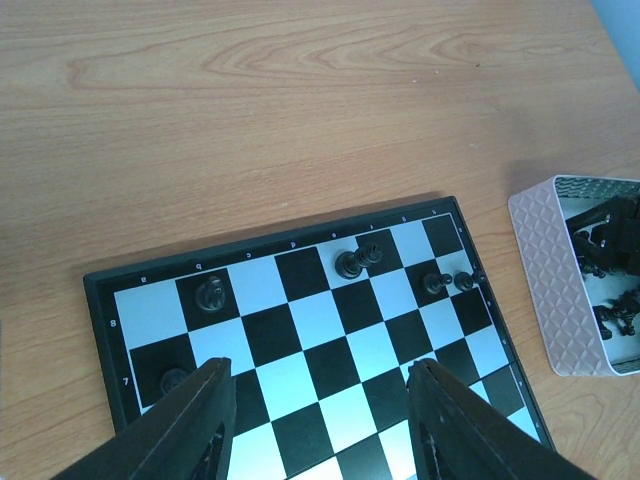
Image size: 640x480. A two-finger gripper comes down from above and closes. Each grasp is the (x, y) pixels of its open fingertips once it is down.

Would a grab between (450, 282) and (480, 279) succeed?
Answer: Yes

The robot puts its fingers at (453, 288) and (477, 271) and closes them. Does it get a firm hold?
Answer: Yes

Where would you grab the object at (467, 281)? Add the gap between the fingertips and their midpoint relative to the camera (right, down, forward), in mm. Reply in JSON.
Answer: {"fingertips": [[461, 255], [470, 308]], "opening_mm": 42, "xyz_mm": [116, 31, 303]}

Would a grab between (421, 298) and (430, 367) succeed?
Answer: No

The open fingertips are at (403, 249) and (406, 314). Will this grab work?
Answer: No

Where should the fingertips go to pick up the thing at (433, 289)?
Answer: [[424, 261], [440, 305]]

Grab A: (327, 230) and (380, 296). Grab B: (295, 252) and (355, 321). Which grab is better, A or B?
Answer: A

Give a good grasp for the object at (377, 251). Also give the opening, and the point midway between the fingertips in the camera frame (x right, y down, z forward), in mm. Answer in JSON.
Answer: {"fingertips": [[338, 236], [370, 289]], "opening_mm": 41, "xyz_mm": [25, 15, 262]}

